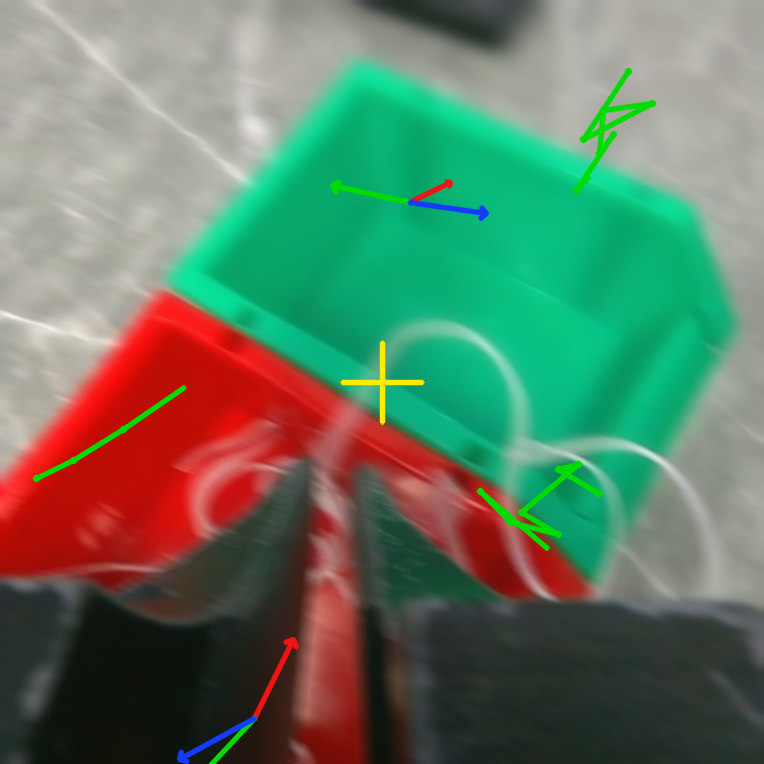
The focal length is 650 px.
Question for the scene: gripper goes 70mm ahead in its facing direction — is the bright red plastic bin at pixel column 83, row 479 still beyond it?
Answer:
no
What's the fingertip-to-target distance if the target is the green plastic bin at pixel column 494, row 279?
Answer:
183mm
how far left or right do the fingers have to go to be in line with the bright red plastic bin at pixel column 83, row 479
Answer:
left 92mm
